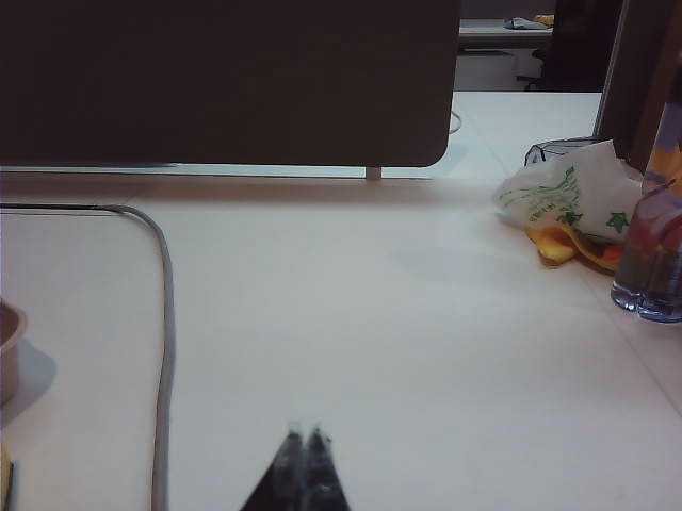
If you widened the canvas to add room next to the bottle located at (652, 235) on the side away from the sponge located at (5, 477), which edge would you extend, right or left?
right
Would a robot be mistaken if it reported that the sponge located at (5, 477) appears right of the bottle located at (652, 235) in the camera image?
yes
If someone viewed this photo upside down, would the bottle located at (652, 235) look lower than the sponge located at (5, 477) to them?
yes
